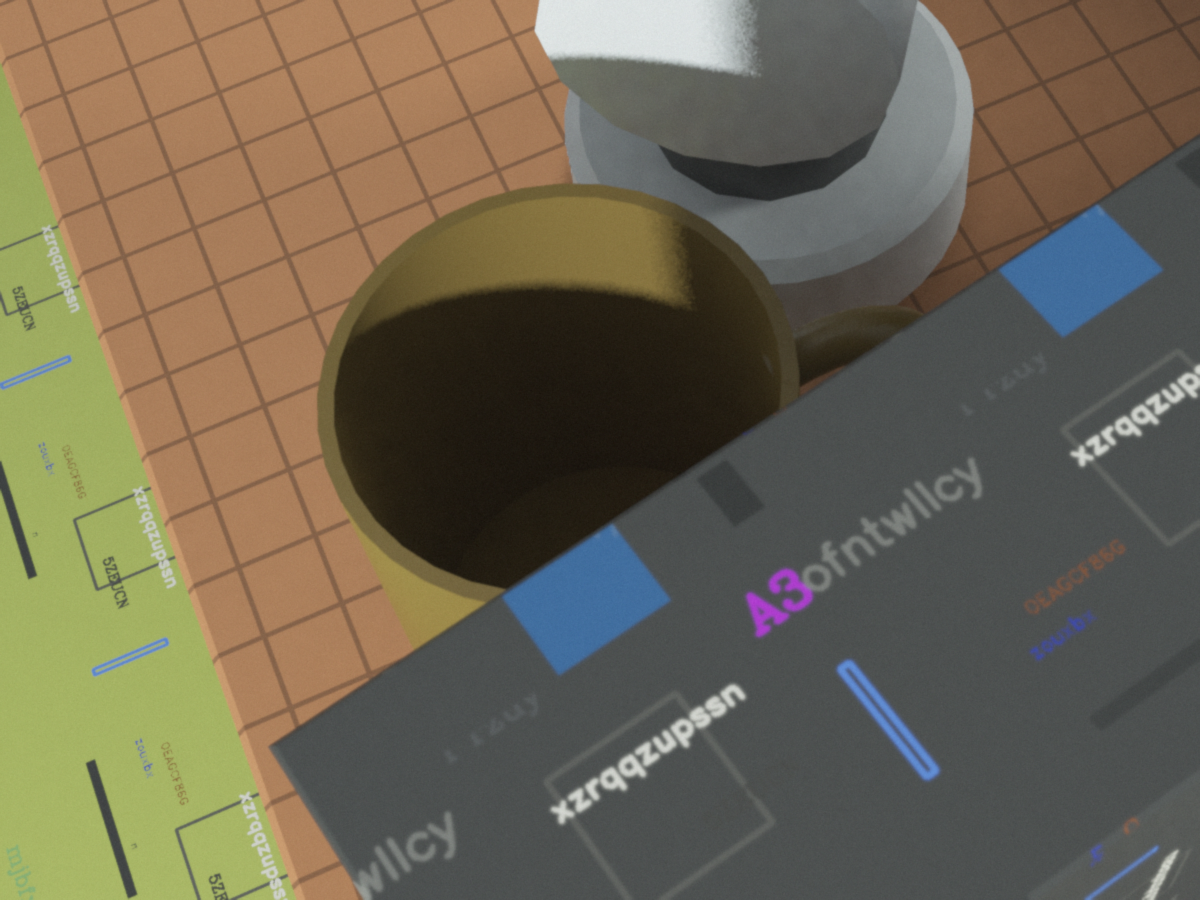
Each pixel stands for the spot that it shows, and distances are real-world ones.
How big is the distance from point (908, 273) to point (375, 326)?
0.152 metres

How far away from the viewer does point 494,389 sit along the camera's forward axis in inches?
16.91

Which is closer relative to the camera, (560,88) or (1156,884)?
(1156,884)

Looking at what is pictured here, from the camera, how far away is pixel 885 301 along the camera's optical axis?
481 mm

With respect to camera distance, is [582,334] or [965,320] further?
[582,334]

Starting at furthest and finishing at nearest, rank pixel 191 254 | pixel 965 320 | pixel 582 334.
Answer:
pixel 191 254 → pixel 582 334 → pixel 965 320

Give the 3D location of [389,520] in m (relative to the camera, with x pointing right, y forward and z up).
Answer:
(-0.042, 0.407, -0.014)

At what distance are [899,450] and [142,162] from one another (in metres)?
0.345

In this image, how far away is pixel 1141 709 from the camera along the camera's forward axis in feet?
0.713

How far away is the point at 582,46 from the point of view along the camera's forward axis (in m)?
0.411

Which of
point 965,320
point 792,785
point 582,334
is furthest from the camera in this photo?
point 582,334

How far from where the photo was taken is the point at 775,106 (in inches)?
16.27

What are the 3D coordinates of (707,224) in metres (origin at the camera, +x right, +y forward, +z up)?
(0.019, 0.371, 0.041)

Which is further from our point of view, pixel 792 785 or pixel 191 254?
pixel 191 254

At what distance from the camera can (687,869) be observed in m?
0.214

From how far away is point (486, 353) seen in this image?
417 mm

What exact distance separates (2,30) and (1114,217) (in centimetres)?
39.5

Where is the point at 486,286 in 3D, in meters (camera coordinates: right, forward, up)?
(-0.022, 0.397, 0.032)

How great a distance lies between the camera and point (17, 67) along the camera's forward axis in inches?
21.76

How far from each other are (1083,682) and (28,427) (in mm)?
1240

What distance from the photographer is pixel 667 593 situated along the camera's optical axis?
22.9 cm

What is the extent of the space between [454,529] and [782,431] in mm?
226

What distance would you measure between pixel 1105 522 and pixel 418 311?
188mm
